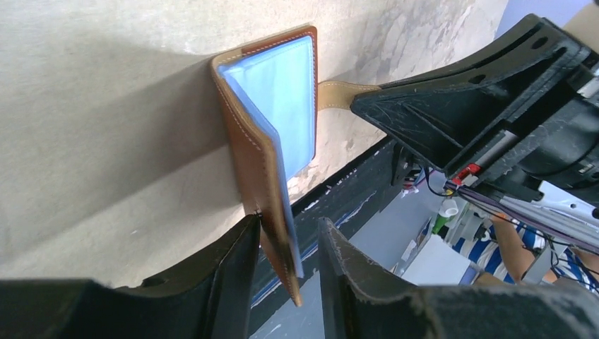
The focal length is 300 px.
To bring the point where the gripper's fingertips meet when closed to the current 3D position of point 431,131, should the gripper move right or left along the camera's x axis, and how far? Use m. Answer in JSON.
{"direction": "right", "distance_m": 0.097}

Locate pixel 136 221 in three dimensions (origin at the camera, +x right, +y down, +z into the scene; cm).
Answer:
(-8.7, 2.5, 15.6)

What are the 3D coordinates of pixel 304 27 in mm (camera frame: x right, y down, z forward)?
(0, -88, 184)

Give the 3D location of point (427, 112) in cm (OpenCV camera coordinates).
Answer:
(8.4, -4.1, 20.6)

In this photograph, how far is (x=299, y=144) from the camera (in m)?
0.213

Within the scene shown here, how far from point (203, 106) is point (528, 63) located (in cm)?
17.3

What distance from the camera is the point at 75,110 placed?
0.375 feet

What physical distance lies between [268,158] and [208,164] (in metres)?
0.076

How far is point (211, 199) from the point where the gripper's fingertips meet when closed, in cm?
6.5

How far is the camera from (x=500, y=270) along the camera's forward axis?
137.1 cm

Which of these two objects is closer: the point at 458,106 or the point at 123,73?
the point at 123,73

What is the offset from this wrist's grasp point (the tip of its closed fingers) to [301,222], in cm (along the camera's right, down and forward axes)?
(0.6, 2.3, 13.8)

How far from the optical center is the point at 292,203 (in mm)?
267

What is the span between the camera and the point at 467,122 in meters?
0.199

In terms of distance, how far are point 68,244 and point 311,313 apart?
1.101ft

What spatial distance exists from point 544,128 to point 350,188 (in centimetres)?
19.1

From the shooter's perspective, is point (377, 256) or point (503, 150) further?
point (377, 256)

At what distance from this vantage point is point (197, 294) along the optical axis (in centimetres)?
6.4

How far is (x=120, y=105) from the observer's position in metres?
0.125

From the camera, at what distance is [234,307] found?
10.1 cm

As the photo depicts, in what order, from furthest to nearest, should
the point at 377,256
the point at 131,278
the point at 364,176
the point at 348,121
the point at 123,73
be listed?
1. the point at 377,256
2. the point at 364,176
3. the point at 348,121
4. the point at 131,278
5. the point at 123,73

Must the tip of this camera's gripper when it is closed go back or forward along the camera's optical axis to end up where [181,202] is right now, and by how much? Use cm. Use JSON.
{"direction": "forward", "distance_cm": 2.4}

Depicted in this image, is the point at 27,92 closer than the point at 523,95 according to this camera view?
Yes

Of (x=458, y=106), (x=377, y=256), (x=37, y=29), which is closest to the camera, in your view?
(x=37, y=29)

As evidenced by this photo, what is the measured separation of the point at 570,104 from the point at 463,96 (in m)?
0.053

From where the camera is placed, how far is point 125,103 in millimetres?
127
